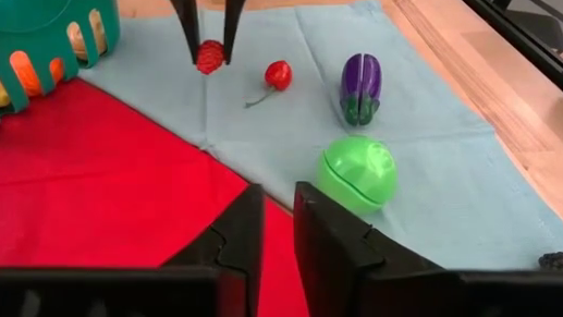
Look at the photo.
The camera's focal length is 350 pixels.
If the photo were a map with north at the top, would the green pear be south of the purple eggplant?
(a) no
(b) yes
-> b
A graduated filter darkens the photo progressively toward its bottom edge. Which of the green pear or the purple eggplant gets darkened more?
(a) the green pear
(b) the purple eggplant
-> a
